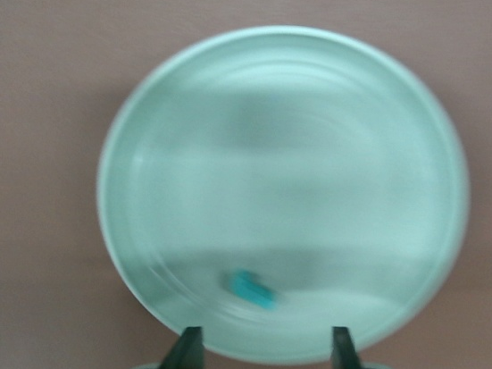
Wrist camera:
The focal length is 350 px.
Q1. wrist view, how much up or down to line the jaws with the green plate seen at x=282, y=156 (mm)?
A1. Up 90 millimeters.

Q2. Tell me how far into the scene the green plate sits, measured from the camera. (Unit: mm)
A2. 194 millimeters.

Q3. For alignment with the green plate, what lateral step should the arm take (mm)?
A3. Right 7 millimeters.

